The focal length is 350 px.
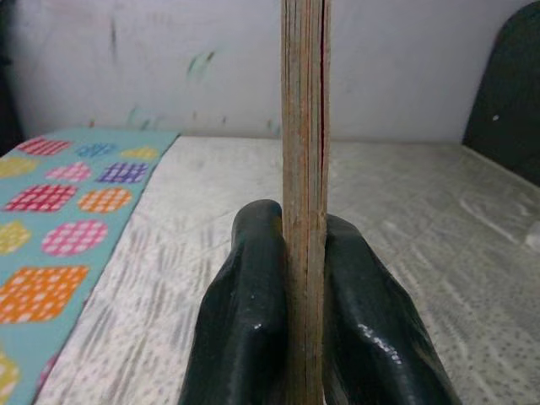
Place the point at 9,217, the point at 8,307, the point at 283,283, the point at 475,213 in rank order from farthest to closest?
the point at 475,213 > the point at 9,217 > the point at 8,307 > the point at 283,283

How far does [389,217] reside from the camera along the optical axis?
2.882ft

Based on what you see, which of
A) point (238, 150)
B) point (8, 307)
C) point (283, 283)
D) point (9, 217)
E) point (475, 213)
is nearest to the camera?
point (283, 283)

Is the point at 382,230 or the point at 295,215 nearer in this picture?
the point at 295,215

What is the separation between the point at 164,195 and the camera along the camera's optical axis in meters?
0.918

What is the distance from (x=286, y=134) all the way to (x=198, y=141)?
1285 mm

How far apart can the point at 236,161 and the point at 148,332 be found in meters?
0.718

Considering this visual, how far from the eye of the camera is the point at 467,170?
3.955ft

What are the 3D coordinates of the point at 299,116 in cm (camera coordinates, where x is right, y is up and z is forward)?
(0.6, 1.9, 7.5)

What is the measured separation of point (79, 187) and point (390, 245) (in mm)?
814

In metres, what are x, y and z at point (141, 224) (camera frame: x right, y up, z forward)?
(-0.307, -0.054, 0.786)

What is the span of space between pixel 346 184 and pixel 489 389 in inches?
25.87

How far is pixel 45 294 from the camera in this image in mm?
583

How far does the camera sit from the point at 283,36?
0.253 feet

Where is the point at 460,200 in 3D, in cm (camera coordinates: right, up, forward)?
(54.5, 0.3, 100.1)

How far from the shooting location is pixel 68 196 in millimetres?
879

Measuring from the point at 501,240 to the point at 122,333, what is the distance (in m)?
0.843

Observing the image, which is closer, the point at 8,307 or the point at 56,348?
the point at 56,348

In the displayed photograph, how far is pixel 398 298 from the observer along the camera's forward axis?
6.4 cm

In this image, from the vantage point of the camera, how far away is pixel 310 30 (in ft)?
0.237

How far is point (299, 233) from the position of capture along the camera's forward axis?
7.3 centimetres

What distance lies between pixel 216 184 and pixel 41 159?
56.0 cm

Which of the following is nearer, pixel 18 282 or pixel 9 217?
pixel 18 282
